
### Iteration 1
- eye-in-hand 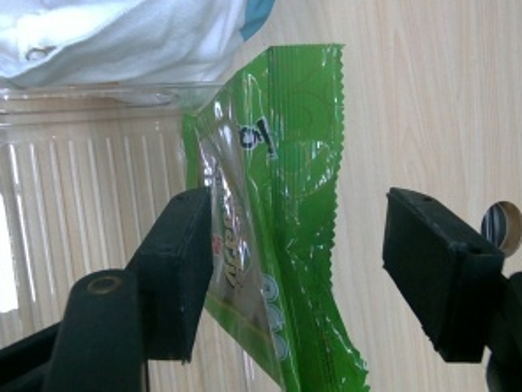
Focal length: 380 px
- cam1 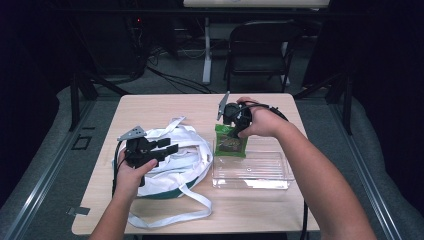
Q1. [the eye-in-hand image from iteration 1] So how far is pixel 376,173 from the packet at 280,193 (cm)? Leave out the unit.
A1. 19.0

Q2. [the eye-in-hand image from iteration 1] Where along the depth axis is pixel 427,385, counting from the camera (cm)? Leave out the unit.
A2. 30.9


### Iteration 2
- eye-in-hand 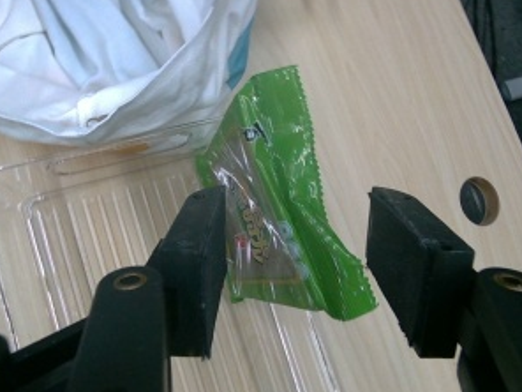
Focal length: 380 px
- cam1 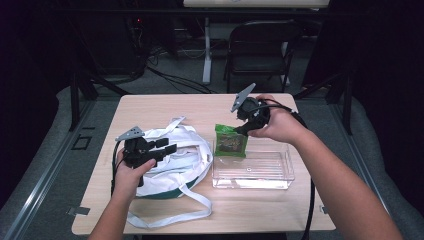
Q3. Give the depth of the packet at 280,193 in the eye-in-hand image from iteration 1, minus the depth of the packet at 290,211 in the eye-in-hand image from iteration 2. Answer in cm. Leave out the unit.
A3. -5.6

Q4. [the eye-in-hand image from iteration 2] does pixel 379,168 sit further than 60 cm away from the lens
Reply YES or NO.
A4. NO

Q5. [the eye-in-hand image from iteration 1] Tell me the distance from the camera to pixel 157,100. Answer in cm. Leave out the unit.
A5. 22.3

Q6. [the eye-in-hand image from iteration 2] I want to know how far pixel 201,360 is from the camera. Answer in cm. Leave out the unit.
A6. 28.3

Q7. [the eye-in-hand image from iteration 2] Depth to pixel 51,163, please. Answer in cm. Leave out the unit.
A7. 28.0

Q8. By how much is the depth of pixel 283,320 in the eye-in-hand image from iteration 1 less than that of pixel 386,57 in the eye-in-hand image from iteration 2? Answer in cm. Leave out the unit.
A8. 25.9

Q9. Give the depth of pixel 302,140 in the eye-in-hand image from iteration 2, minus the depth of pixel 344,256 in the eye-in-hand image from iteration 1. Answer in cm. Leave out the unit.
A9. -10.8

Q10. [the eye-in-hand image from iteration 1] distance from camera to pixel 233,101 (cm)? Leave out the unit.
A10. 12.4

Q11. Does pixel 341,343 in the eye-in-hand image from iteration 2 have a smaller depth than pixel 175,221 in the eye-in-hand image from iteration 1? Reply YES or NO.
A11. NO

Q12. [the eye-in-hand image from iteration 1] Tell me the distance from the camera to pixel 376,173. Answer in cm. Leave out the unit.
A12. 28.7

